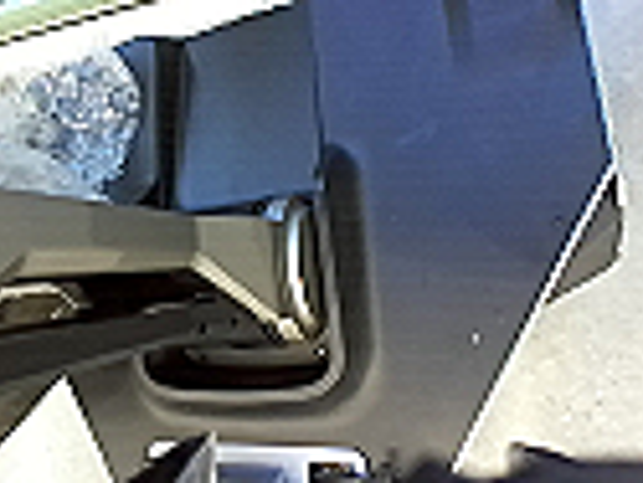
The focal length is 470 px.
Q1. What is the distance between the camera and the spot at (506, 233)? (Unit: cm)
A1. ~37.1 cm.

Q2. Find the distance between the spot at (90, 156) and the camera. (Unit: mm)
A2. ~484 mm.

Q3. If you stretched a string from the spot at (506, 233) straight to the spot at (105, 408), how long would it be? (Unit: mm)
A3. ~431 mm.

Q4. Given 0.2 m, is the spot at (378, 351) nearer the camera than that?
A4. No.

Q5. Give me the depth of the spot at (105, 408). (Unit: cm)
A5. ~48.3 cm.

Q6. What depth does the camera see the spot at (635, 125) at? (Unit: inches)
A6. ~23.8 in.

